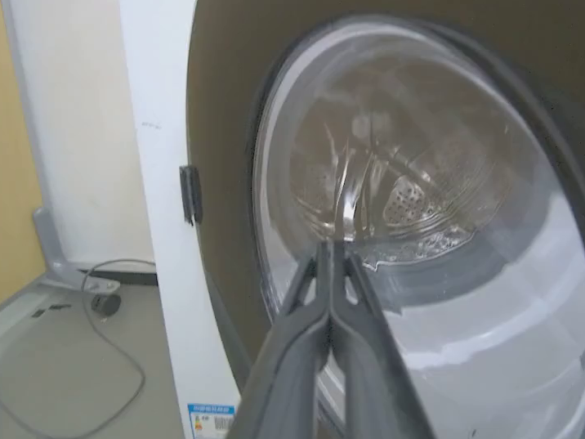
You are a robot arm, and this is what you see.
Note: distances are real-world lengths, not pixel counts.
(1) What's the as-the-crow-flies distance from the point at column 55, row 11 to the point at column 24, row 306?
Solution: Straight line: 71.2cm.
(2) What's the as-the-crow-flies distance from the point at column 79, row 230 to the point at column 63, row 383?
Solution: Straight line: 42.9cm.
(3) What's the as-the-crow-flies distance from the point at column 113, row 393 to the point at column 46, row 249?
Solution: Straight line: 46.9cm.
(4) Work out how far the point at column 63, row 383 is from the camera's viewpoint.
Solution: About 84.5cm.
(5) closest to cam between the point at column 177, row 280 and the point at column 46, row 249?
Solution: The point at column 177, row 280 is closer.
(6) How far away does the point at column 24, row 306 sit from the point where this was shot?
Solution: The depth is 107.0cm.
